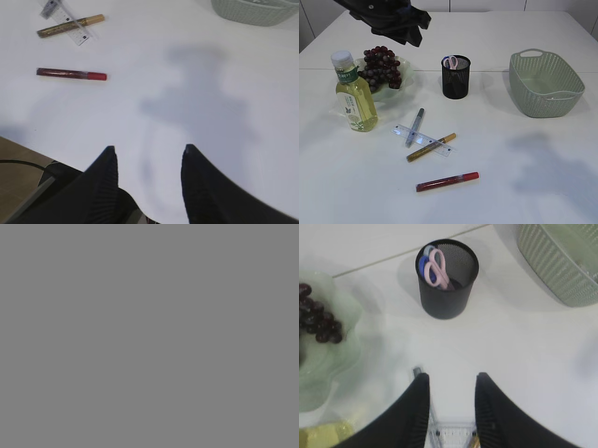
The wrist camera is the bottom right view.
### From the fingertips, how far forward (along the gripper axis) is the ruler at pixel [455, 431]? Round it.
roughly 15 centimetres

